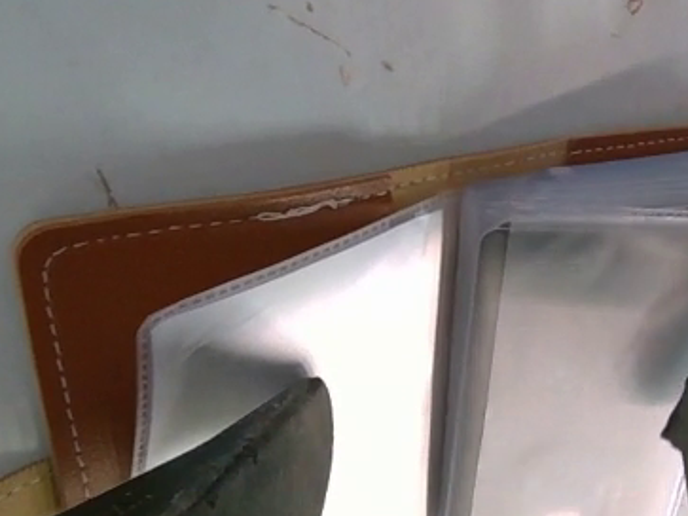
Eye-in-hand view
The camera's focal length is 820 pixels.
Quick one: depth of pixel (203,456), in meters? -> About 0.109 m
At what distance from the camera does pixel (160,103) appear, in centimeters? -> About 12.5 cm
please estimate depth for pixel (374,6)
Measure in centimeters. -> About 13.4 cm
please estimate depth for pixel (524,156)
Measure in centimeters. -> About 16.0 cm
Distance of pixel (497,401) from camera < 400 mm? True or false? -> True
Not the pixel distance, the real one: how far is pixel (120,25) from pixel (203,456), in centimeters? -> About 5.8 cm
